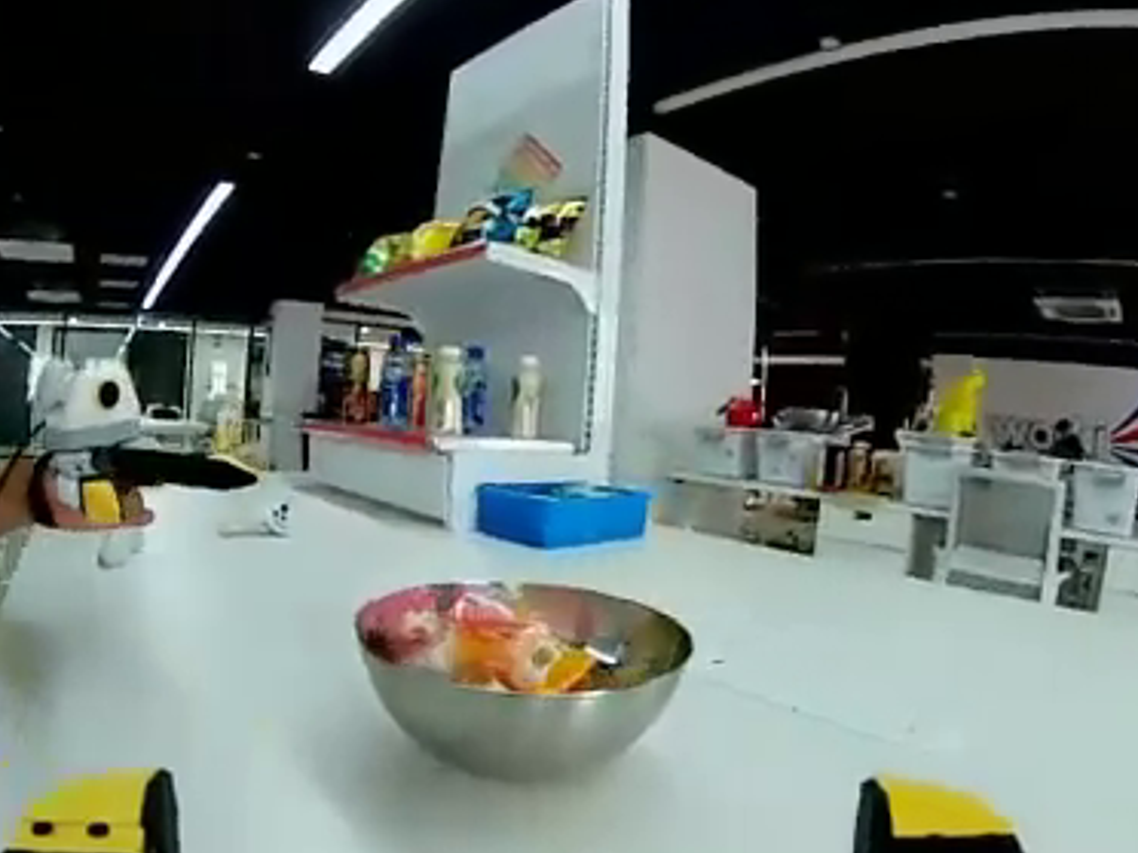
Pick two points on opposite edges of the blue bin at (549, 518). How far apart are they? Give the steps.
Physical size ≈ 31.1 cm
Edges: (478, 515), (647, 515)
Apparent size = 647 − 478 = 169 px
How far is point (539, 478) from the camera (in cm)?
128.2
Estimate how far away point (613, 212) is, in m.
1.333
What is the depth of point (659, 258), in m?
3.121
